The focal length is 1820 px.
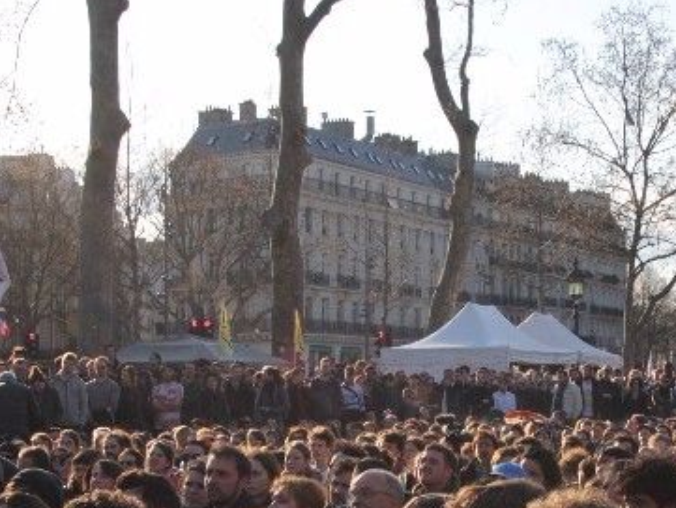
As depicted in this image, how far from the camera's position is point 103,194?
24.2 metres

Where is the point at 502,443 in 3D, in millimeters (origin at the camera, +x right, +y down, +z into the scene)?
(1133, 1300, 12471)

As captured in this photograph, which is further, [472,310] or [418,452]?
[472,310]

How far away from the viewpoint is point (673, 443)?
14526 mm

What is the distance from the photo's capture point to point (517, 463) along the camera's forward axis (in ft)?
30.9

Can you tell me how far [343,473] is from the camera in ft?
38.7

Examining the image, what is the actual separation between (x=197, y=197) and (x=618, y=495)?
6757cm

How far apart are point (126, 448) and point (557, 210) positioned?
43.7m

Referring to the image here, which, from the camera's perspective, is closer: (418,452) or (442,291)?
(418,452)

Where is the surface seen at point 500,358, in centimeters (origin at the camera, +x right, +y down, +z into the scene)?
(285, 184, 3179)

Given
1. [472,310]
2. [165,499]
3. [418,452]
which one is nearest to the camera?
[165,499]

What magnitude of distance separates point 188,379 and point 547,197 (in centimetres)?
3285

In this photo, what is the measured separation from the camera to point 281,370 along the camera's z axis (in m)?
25.1

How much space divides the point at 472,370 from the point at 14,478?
22.6 metres

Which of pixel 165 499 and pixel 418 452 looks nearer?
pixel 165 499

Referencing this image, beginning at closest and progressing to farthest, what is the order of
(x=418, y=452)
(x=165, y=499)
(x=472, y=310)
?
(x=165, y=499) → (x=418, y=452) → (x=472, y=310)

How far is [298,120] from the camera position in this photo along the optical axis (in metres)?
27.1

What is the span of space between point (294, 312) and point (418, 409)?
2340mm

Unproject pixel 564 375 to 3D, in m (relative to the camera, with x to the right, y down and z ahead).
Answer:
(3.77, 2.02, 30.13)

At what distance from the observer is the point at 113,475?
10972 mm

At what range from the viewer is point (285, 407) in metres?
24.3

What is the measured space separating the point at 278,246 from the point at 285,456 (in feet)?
47.1

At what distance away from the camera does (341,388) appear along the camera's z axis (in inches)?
1012
